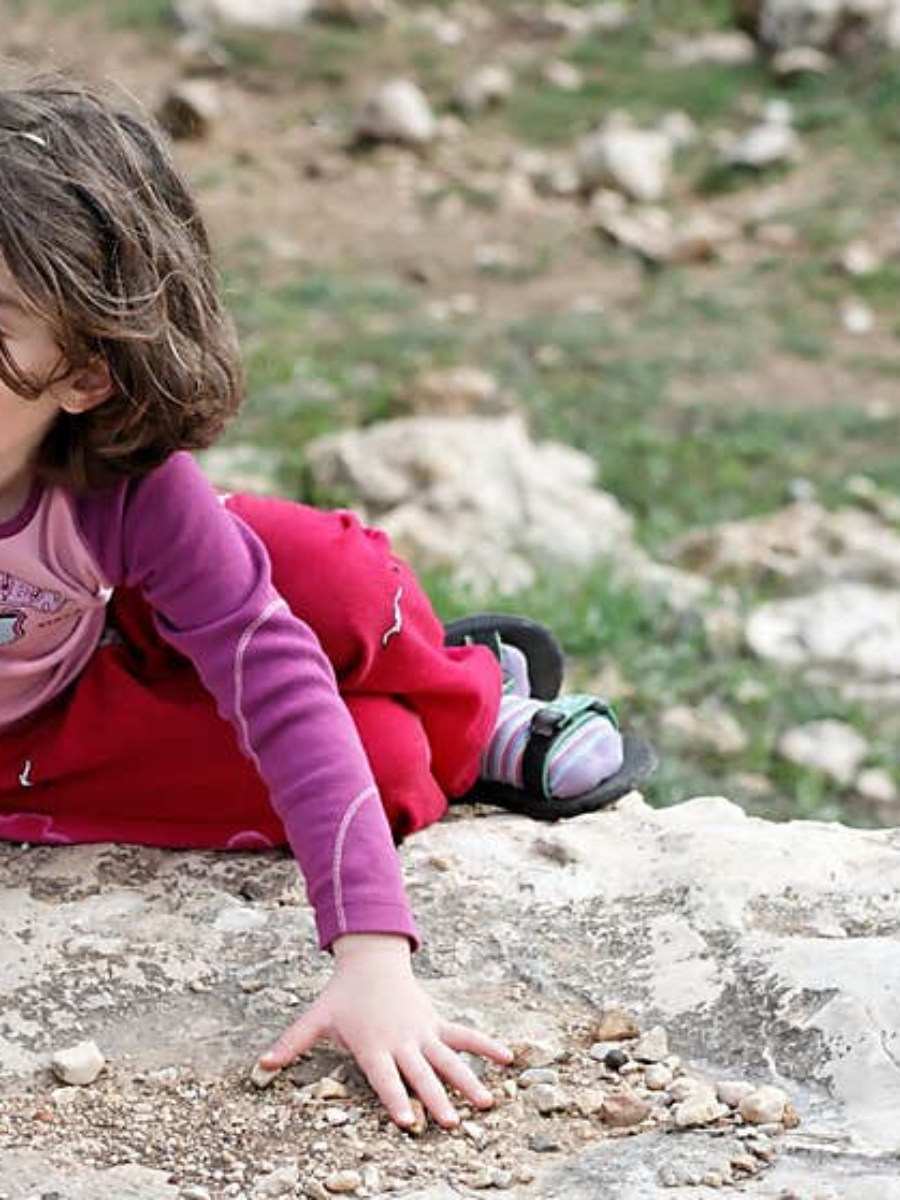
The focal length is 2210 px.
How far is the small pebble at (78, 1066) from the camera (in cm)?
227.5
